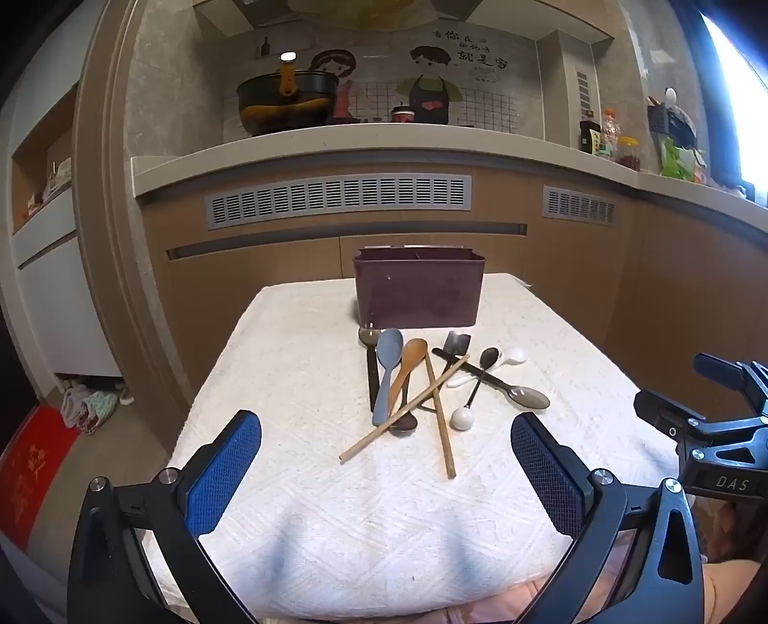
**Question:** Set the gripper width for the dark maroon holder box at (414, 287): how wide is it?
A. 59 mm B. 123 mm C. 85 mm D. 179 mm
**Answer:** D

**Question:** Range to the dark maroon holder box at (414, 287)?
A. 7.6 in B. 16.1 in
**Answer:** B

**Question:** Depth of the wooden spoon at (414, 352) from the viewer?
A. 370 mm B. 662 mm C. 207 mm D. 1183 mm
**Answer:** A

